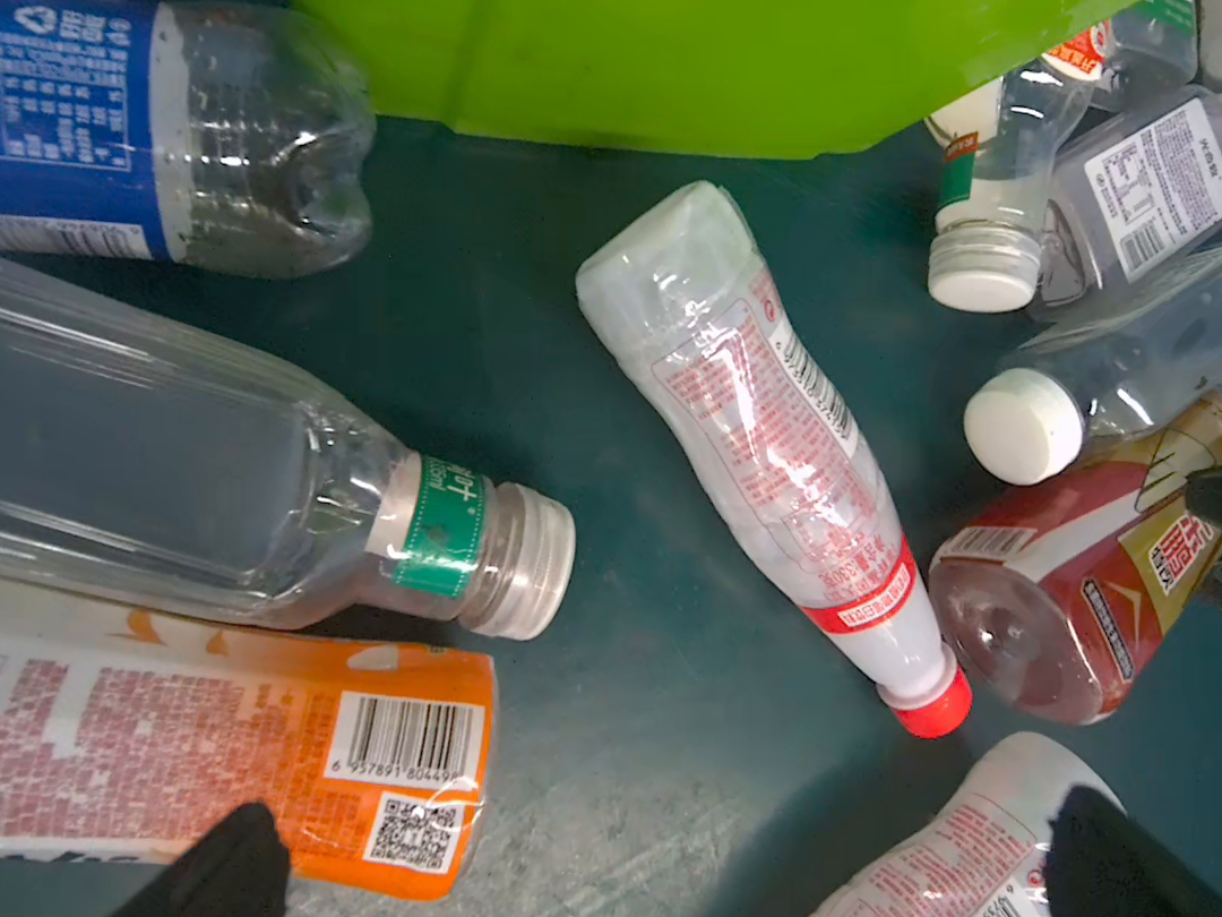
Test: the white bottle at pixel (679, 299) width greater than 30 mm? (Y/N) Y
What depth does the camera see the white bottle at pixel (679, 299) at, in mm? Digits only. 210
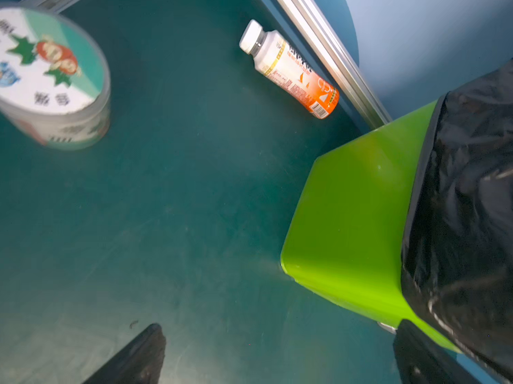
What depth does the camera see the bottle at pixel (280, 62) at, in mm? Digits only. 358
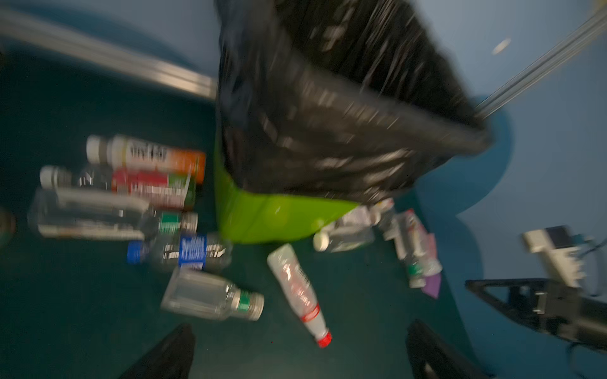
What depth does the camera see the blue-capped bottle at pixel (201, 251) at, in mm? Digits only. 355
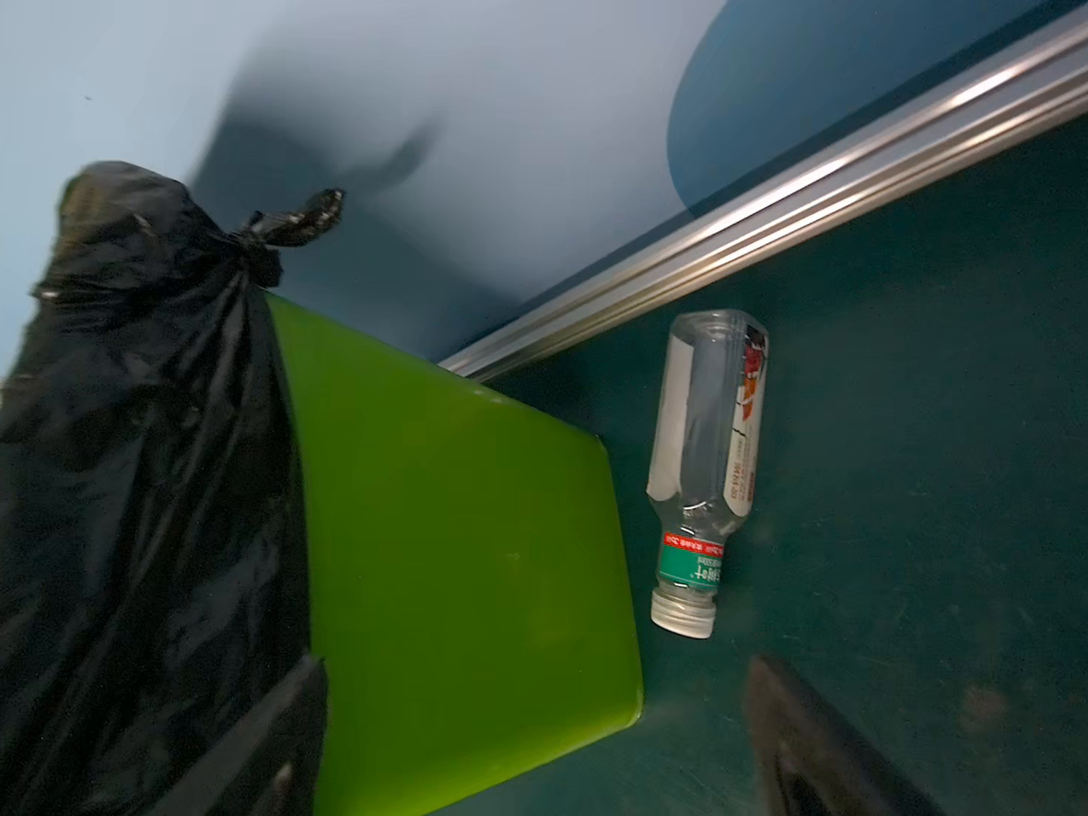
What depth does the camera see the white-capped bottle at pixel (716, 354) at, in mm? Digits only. 332
